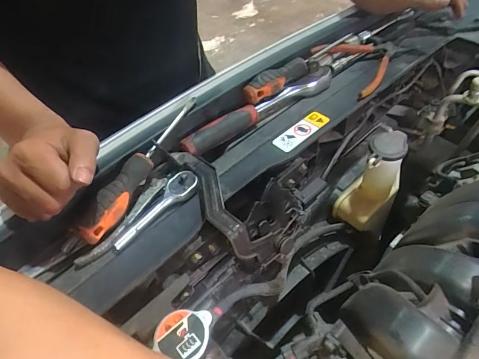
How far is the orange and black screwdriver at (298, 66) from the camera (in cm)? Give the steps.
Edge pixels: (243, 93), (352, 35)
True span across the line of sight ~ 16.4 cm
Apparent span = sqrt((352 - 243)**2 + (93 - 35)**2) = 123 px
Focal length ~ 370 px
Distance from the camera = focal length * true span / apparent span = 370 * 16.4 / 123 = 49.3 cm
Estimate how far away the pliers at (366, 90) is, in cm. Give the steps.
Edge pixels: (311, 52), (391, 52)
True span across the line of sight ~ 11.1 cm
Apparent span = 391 - 311 = 80 px
Distance from the camera = focal length * true span / apparent span = 370 * 11.1 / 80 = 51.3 cm
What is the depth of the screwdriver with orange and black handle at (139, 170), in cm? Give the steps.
Edge pixels: (194, 97), (85, 241)
True span across the line of sight ~ 19.4 cm
Apparent span = sqrt((194 - 85)**2 + (241 - 97)**2) = 181 px
Distance from the camera = focal length * true span / apparent span = 370 * 19.4 / 181 = 39.7 cm
